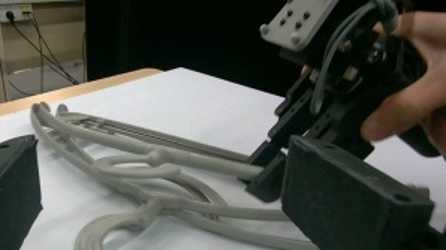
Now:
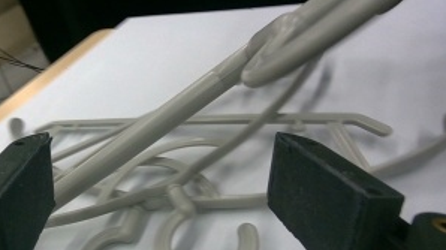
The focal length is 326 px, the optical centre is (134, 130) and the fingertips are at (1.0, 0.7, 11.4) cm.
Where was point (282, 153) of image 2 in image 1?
[298, 156]
